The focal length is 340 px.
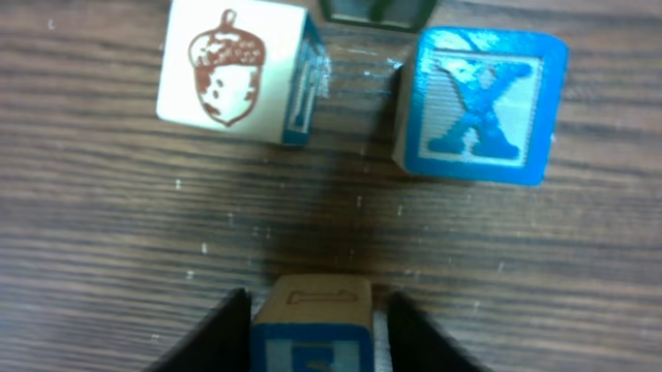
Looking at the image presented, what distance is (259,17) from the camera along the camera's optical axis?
0.07 meters

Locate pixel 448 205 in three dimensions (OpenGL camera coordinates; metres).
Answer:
(0.037, -0.006, -0.103)

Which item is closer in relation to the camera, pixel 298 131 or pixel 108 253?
pixel 298 131

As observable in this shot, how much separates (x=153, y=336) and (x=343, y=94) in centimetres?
10.5

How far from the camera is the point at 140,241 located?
11.3 centimetres

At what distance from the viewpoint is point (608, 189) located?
98 mm

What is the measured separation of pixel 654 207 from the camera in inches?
3.84

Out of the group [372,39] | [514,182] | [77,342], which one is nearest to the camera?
[514,182]

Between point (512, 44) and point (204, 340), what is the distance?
8.5 cm

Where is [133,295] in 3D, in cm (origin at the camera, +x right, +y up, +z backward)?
(-6.7, -3.8, -11.6)

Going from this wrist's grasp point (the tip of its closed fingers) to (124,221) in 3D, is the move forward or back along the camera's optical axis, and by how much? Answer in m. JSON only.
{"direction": "forward", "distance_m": 0.018}

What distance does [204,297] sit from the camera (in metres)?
0.11

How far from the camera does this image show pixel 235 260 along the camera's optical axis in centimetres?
11.1

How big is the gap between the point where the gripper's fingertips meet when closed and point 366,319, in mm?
21

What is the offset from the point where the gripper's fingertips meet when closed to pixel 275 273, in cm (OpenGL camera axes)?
(-1.7, 0.6, -1.6)

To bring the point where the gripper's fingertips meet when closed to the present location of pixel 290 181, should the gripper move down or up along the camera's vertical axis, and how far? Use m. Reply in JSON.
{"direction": "up", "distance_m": 0.036}

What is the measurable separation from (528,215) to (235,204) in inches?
3.59

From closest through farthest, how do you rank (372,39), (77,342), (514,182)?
(514,182)
(372,39)
(77,342)

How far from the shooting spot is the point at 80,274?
0.12m

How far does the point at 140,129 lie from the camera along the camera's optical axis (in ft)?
0.36

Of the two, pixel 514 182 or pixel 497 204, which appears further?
pixel 497 204

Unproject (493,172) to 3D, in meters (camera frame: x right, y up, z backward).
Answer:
(0.035, 0.003, -0.071)

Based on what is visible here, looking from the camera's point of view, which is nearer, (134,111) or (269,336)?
(269,336)

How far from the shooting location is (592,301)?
0.10m

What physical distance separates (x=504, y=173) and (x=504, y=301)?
0.179 ft

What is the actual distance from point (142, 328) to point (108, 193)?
0.05 meters
